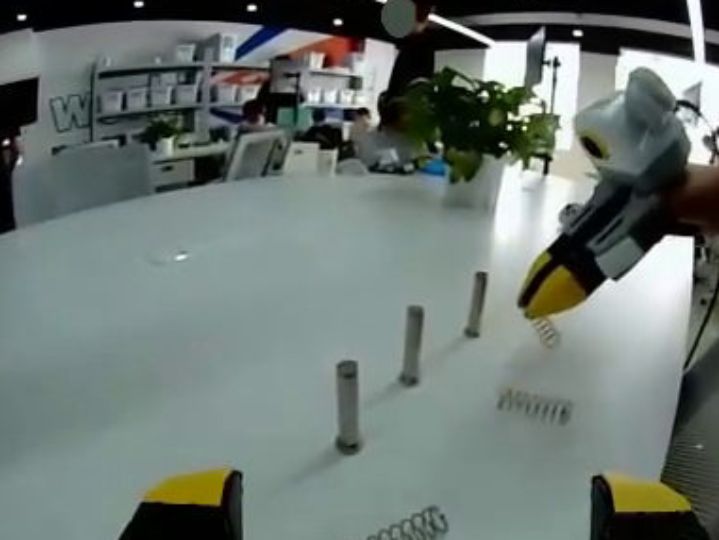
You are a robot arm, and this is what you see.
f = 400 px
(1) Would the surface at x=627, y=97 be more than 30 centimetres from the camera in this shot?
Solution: no
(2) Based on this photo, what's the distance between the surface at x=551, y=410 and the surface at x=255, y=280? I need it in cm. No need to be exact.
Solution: 35 centimetres
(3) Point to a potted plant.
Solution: x=472, y=129
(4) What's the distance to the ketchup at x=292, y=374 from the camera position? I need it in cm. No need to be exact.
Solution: I can't spot any ketchup.
